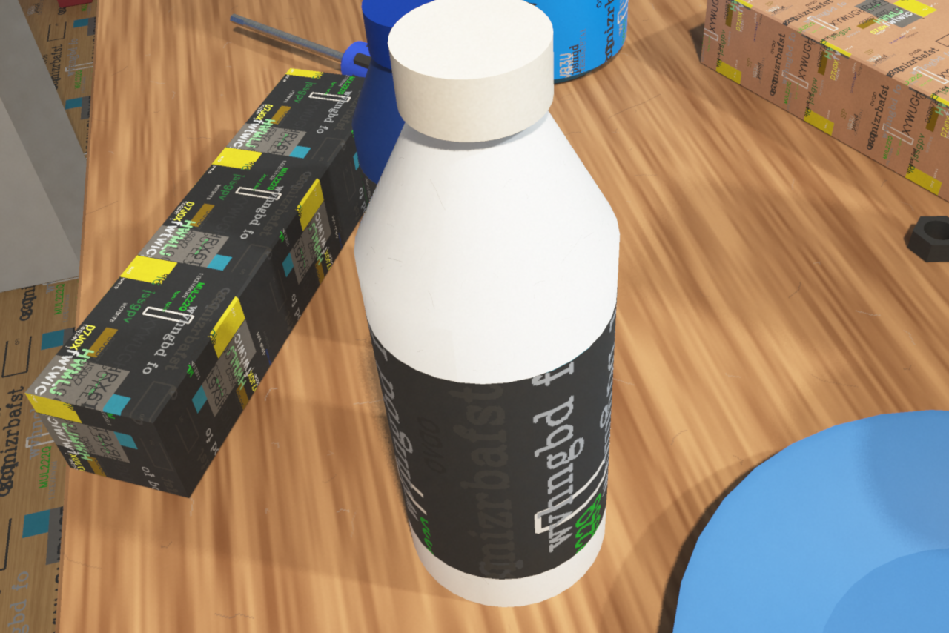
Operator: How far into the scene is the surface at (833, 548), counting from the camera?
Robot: roughly 26.8 cm
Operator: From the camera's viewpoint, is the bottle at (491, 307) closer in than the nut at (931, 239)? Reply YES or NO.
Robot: YES
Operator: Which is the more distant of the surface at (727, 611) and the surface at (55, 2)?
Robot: the surface at (55, 2)
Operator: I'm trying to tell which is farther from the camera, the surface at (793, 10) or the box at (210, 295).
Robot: the surface at (793, 10)
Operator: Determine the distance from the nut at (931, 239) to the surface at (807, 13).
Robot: roughly 11.6 cm
